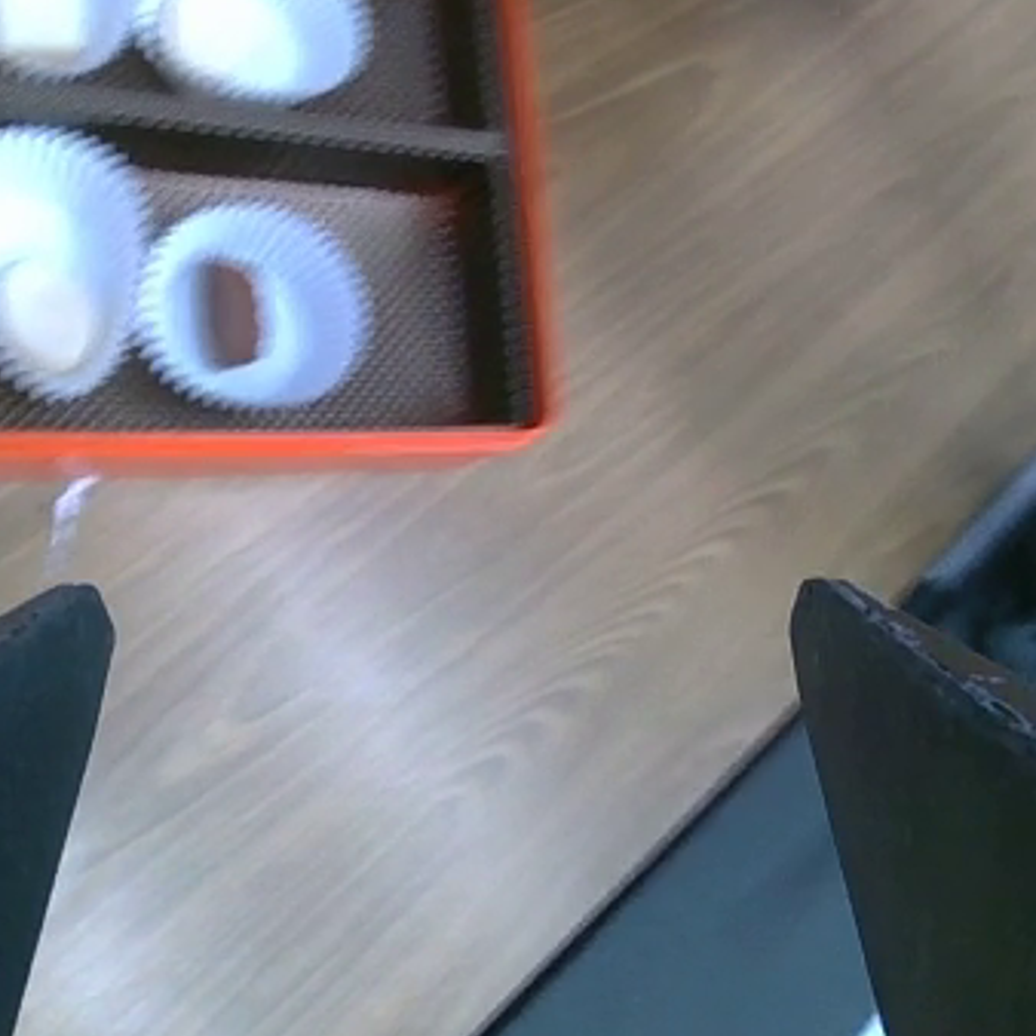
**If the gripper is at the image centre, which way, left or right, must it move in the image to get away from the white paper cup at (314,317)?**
right

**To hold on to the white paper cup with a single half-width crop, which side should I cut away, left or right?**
right

